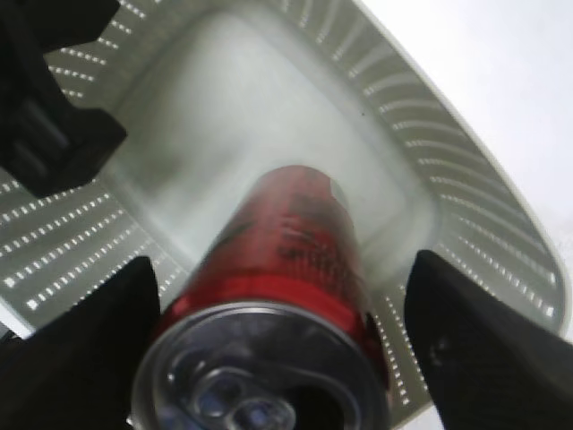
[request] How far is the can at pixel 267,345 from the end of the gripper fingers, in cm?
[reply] The gap is 3.7 cm.
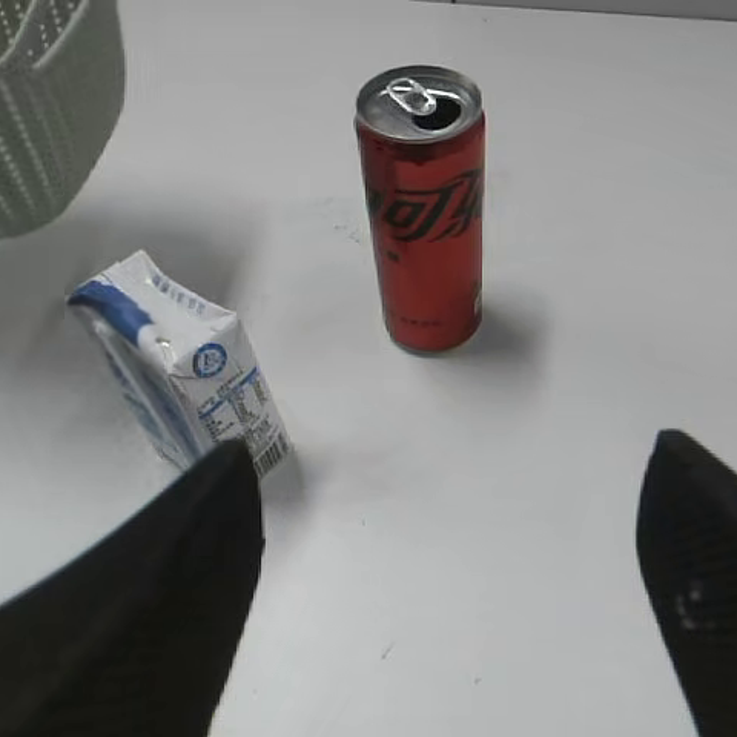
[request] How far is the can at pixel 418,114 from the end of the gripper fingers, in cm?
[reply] The gap is 21.7 cm.
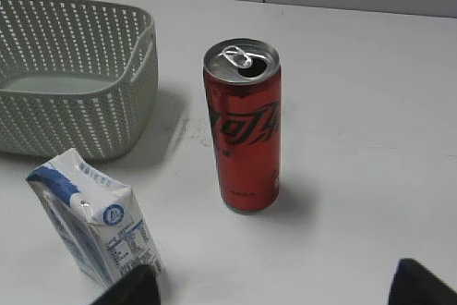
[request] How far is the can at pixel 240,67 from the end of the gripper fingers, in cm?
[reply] The gap is 21.8 cm.
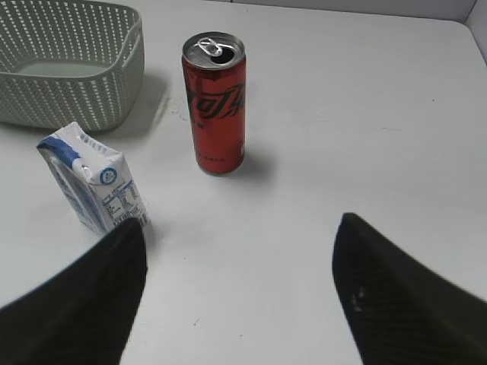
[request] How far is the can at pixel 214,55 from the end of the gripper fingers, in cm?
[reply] The gap is 21.9 cm.
